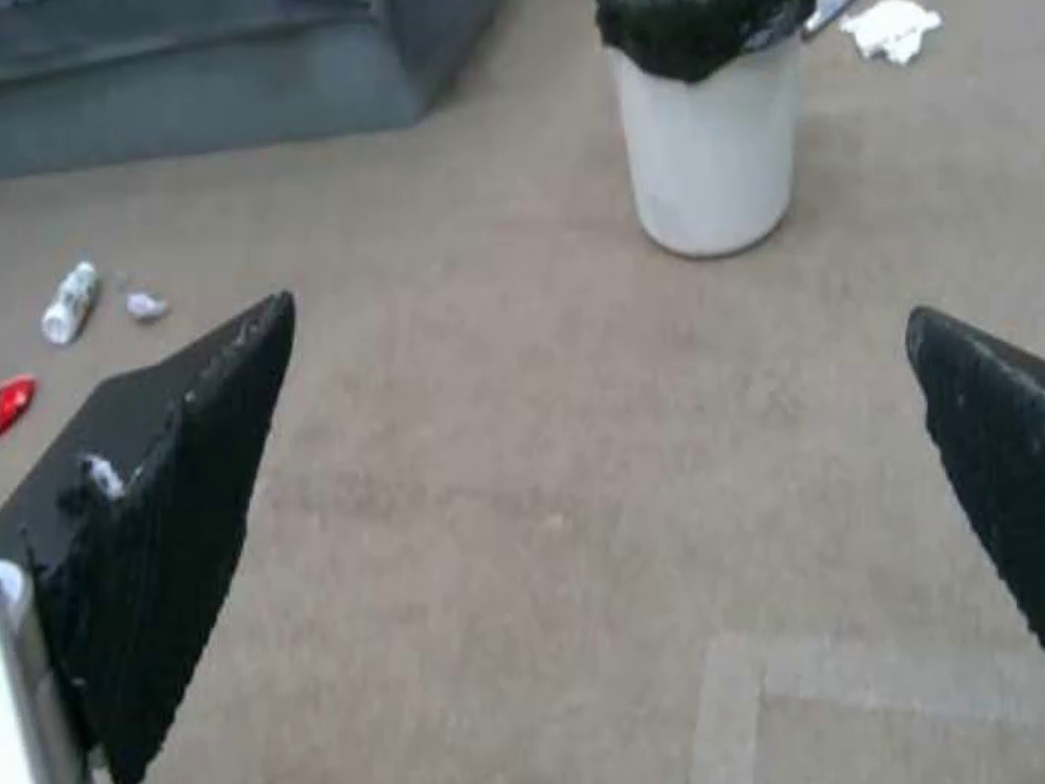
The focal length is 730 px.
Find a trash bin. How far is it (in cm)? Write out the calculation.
Pixel: (693, 34)
Edge pixels: (614, 73), (798, 73)
Size in pixels = 798 − 614 = 184 px
Actual size ≈ 20.6 cm
Depth = focal length × actual size / size in pixels = 730 × 20.6 / 184 = 81.7 cm
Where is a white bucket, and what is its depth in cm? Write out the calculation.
Pixel: (712, 142)
Edge pixels: (630, 154), (793, 144)
Size in pixels = √((793 − 630)² + (154 − 144)²) = 163 px
Actual size ≈ 19.0 cm
Depth = focal length × actual size / size in pixels = 730 × 19.0 / 163 = 85.1 cm
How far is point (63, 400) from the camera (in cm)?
104.6
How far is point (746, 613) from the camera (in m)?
0.589
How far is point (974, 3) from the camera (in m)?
1.165
